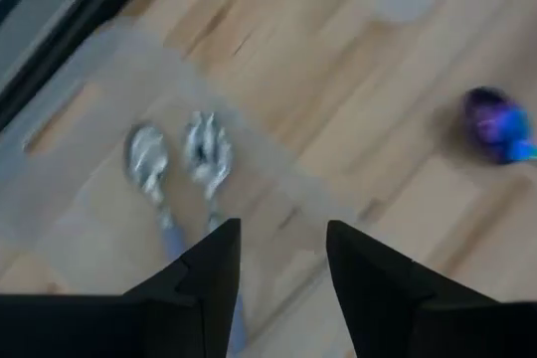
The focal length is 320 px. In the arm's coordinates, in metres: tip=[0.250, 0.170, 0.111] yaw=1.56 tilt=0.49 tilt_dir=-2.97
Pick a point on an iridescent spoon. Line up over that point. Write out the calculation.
Iridescent spoon: pixel (498, 123)
Going straight down, the gripper lands at: (292, 231)
Gap right in the image ~ 0.128 m
Gap up in the image ~ 0.065 m
Image right, in the arm's axes = (cos(yaw), sin(yaw)) = (cos(1.56), sin(1.56)) = (0.011, 1.000)
Image up, in the arm's axes = (-sin(yaw), cos(yaw)) = (-1.000, 0.011)
Move = gap right * image right + gap up * image up = 0.128 * (0.011, 1.000) + 0.065 * (-1.000, 0.011) = (-0.064, 0.129) m
New position = tip + move = (0.250, 0.170) + (-0.064, 0.129) = (0.186, 0.299) m
Length of the move = sqrt((-0.064)**2 + 0.129**2) = 0.144 m
Already lined up (within 0.02 m)? 0.144 >= 0.02, so no
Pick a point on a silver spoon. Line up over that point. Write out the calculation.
Silver spoon: pixel (146, 152)
Going straight down, the gripper lands at: (292, 231)
Gap right in the image ~ -0.106 m
Gap up in the image ~ 0.058 m
Image right, in the arm's axes = (cos(yaw), sin(yaw)) = (cos(1.56), sin(1.56)) = (0.011, 1.000)
Image up, in the arm's axes = (-sin(yaw), cos(yaw)) = (-1.000, 0.011)
Move = gap right * image right + gap up * image up = -0.106 * (0.011, 1.000) + 0.058 * (-1.000, 0.011) = (-0.059, -0.105) m
New position = tip + move = (0.250, 0.170) + (-0.059, -0.105) = (0.191, 0.065) m
Length of the move = sqrt((-0.059)**2 + (-0.105)**2) = 0.120 m
Already lined up (within 0.02 m)? 0.120 >= 0.02, so no
